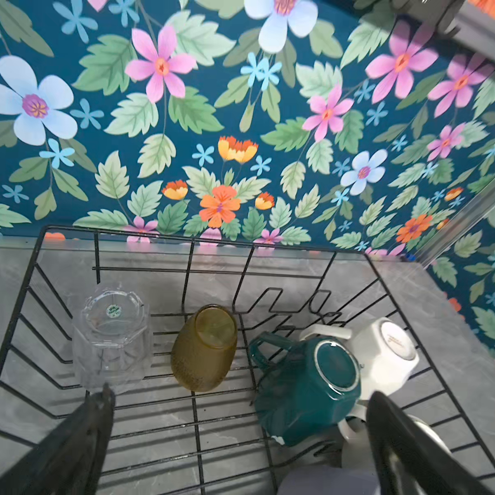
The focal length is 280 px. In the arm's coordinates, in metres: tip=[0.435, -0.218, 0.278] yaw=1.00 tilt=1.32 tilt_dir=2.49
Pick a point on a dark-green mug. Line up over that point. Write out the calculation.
Dark-green mug: at (310, 385)
Going straight down, the gripper lands: below the picture
Error right in the picture ≈ 0.111 m
Error up in the picture ≈ 0.074 m
Picture right, in the arm's axes = (cos(yaw), sin(yaw)) = (cos(1.00), sin(1.00)) = (0.540, 0.841)
Picture up, in the arm's axes = (-sin(yaw), cos(yaw)) = (-0.841, 0.540)
Move = error right × picture right + error up × picture up = 0.111 × (0.540, 0.841) + 0.074 × (-0.841, 0.540) = (-0.002, 0.133) m
New position = tip + move = (0.435, -0.218) + (-0.002, 0.133) = (0.433, -0.085) m
Length of the move = √((-0.002)² + 0.133²) = 0.133 m
Lined up already (within 0.02 m)? 0.133 ≥ 0.02, so no
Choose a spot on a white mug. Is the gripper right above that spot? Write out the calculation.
White mug: at (378, 344)
Going straight down, the gripper lands: below the picture
Error right in the picture ≈ 0.200 m
Error up in the picture ≈ 0.122 m
Picture right, in the arm's axes = (cos(yaw), sin(yaw)) = (cos(1.00), sin(1.00)) = (0.540, 0.841)
Picture up, in the arm's axes = (-sin(yaw), cos(yaw)) = (-0.841, 0.540)
Move = error right × picture right + error up × picture up = 0.200 × (0.540, 0.841) + 0.122 × (-0.841, 0.540) = (0.005, 0.234) m
New position = tip + move = (0.435, -0.218) + (0.005, 0.234) = (0.440, 0.016) m
Length of the move = √(0.005² + 0.234²) = 0.234 m
Lined up (within 0.02 m)? 0.234 ≥ 0.02, so no
